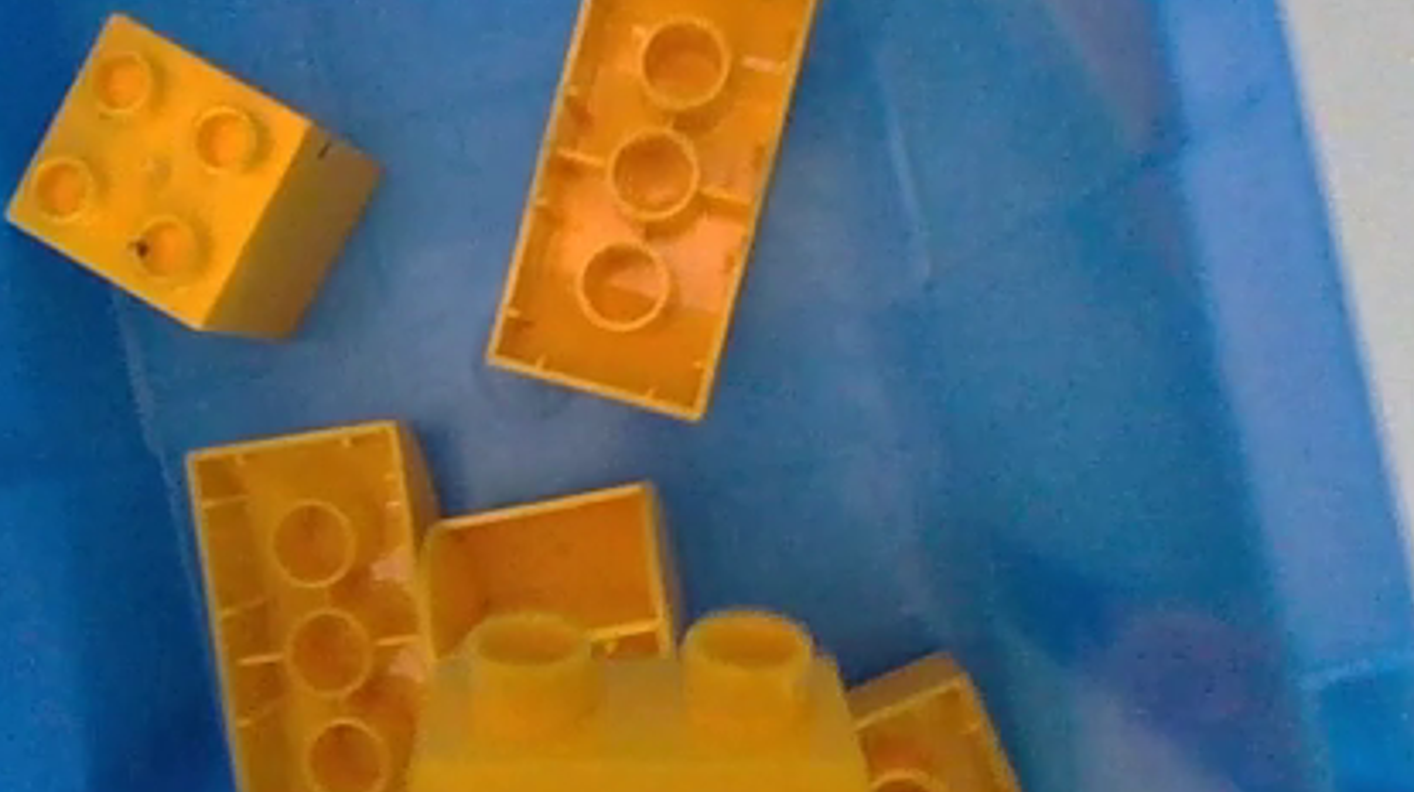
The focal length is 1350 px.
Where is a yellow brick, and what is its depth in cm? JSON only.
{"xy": [182, 182], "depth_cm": 17.6}
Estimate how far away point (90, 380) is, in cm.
20.2
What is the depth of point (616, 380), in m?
0.191
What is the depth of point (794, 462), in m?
0.207
